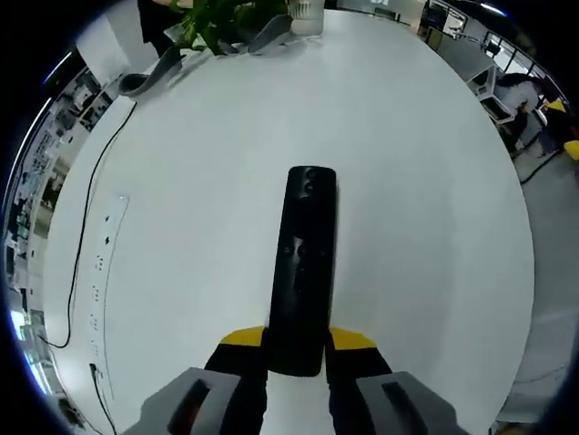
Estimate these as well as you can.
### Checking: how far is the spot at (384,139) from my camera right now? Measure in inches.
The spot at (384,139) sits about 6.6 inches away.

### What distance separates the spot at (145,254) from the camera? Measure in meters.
Looks like 0.149 meters.

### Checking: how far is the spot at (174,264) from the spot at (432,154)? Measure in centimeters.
Just about 27.8 centimeters.

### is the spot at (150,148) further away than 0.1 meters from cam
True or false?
true

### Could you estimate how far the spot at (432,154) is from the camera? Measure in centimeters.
I'd estimate 15.8 centimeters.

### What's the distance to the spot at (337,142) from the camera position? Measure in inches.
It's 6.7 inches away.

